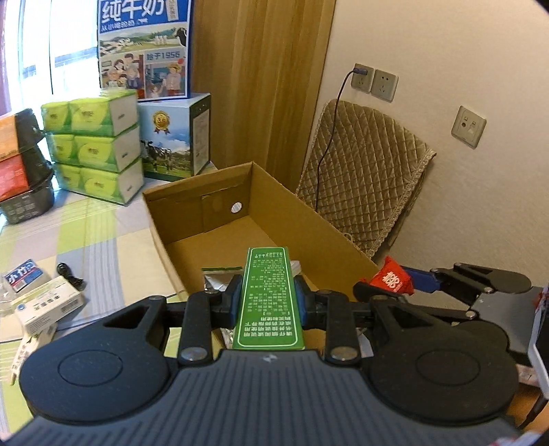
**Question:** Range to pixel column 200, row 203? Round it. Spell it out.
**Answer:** forty-five centimetres

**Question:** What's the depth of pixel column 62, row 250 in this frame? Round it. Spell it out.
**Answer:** thirty-nine centimetres

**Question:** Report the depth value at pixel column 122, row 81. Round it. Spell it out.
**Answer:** forty-five centimetres

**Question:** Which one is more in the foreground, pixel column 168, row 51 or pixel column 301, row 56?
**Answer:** pixel column 168, row 51

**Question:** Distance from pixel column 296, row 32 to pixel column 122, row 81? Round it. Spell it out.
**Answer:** fifty-six centimetres

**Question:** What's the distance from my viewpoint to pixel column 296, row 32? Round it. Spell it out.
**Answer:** sixty-seven centimetres

